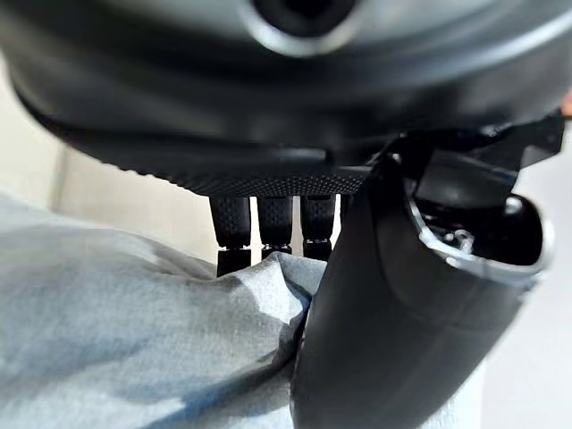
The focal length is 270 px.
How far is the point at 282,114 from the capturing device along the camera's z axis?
6.0cm

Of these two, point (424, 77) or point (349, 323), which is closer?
point (424, 77)

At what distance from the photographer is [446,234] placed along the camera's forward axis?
0.073m

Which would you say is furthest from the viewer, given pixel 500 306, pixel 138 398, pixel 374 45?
pixel 138 398

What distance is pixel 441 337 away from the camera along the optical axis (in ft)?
0.259

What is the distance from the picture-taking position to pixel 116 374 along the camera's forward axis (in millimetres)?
107

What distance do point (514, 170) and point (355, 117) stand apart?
1.72 inches

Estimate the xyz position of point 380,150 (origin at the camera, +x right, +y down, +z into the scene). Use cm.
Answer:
(2.1, -2.0, 7.2)

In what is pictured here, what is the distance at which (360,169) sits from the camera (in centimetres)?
8.3

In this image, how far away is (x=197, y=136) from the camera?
0.065m

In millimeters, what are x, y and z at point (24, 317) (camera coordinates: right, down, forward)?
(-120, 41, 117)

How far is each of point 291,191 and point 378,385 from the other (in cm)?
7.4

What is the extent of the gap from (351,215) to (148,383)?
10.2 cm

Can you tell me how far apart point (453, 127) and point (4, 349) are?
6.85 inches

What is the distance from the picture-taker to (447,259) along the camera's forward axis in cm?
6.6

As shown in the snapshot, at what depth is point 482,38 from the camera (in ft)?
0.162

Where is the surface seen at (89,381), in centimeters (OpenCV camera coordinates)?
(-8.1, 6.1, 10.5)

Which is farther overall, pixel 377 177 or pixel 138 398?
pixel 138 398

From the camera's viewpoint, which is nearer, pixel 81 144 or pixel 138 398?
pixel 81 144

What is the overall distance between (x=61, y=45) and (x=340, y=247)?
0.264 ft

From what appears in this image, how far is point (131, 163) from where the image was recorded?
0.073 m

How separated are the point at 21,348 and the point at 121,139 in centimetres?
10.6

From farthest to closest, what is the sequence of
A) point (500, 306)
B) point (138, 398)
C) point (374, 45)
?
1. point (138, 398)
2. point (500, 306)
3. point (374, 45)
